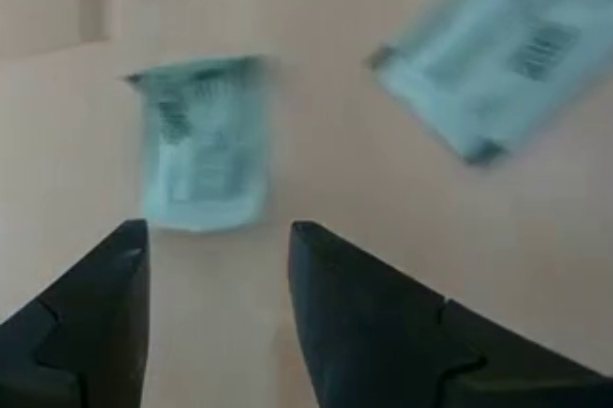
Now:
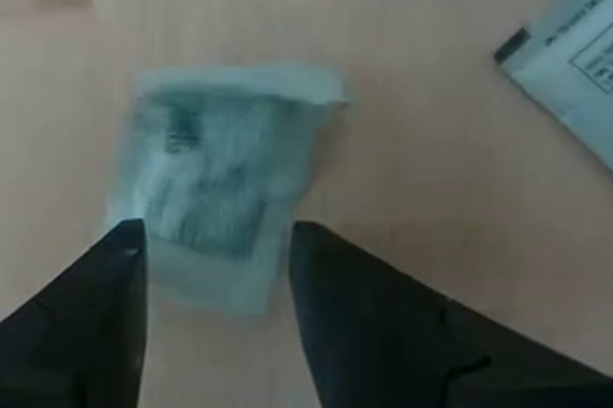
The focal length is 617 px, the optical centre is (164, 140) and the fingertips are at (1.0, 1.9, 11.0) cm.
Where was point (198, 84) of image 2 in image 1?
[179, 64]
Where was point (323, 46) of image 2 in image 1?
[259, 52]
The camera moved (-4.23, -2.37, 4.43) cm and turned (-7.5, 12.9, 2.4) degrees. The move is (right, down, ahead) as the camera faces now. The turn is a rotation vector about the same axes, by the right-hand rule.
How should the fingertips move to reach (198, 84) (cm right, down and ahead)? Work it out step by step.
In image 1: (179, 64)
Lens distortion: small
Corrected for the turn = (179, 64) rotated by (7.5, -12.9, -2.4) degrees = (32, -20)
Shift in x = 32 - 198 = -166 px
Pixels from centre = 32 - 164 = -132 px
Depth = (focal length * move right - pixels from centre * move ahead) / shift = (617 * (-4.23) - (-132) * 4.43) / (-166) = (-2609.91 - (-584.76)) / (-166) = -2025.15 / (-166) = 12.2 cm
Right of the camera = (x - centre x) * depth / focal length = (198 - 164) * 12.2 / 617 = 0.7 cm
Down from the camera = (y - centre y) * depth / focal length = (84 - 140) * 12.2 / 617 = -1.1 cm
From the fingertips = (right, down, depth) - fingertips = (0.7, -1.1, 12.2) - (1.0, 1.9, 11.0) = (-0.3, -3.0, 1.2) cm
Between the fingers? no
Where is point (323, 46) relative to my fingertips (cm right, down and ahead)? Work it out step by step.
In image 1: (259, 52)
Lens distortion: small
Corrected for the turn = (259, 52) rotated by (7.5, -12.9, -2.4) degrees = (114, -33)
Shift in x = 114 - 323 = -209 px
Pixels from centre = 114 - 164 = -50 px
Depth = (focal length * move right - pixels from centre * move ahead) / shift = (617 * (-4.23) - (-50) * 4.43) / (-209) = (-2609.91 - (-221.5)) / (-209) = -2388.41 / (-209) = 11.4 cm
Right of the camera = (x - centre x) * depth / focal length = (323 - 164) * 11.4 / 617 = 2.9 cm
Down from the camera = (y - centre y) * depth / focal length = (46 - 140) * 11.4 / 617 = -1.7 cm
From the fingertips = (right, down, depth) - fingertips = (2.9, -1.7, 11.4) - (1.0, 1.9, 11.0) = (1.9, -3.6, 0.4) cm
Between the fingers? no
